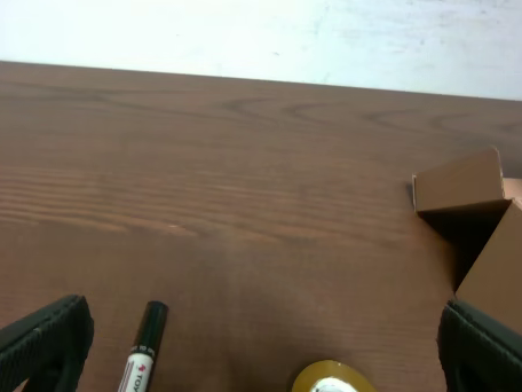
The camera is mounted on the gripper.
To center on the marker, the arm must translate left.
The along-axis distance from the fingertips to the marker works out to 8.3 cm.
